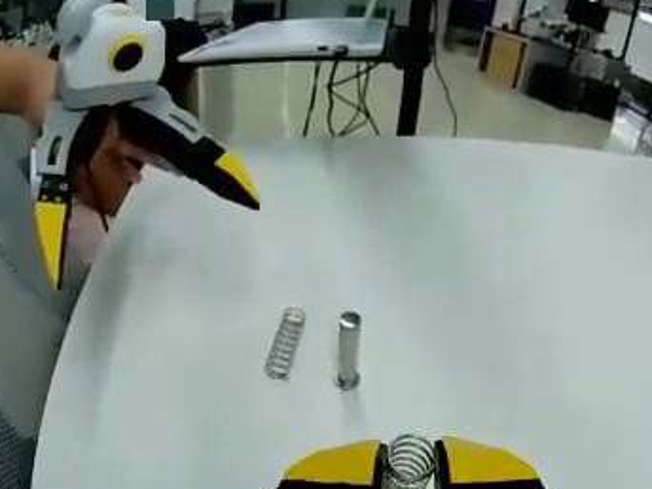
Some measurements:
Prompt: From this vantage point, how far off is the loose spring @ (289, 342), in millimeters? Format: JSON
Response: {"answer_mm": 270}

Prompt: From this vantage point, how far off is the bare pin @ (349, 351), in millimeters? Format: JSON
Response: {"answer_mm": 224}

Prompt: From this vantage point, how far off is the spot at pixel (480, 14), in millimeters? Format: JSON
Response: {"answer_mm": 4825}

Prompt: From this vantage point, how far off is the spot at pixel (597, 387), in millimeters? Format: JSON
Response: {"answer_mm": 229}

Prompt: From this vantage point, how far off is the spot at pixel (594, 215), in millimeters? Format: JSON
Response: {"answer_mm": 444}

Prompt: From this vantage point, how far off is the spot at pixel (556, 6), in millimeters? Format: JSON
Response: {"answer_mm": 4632}

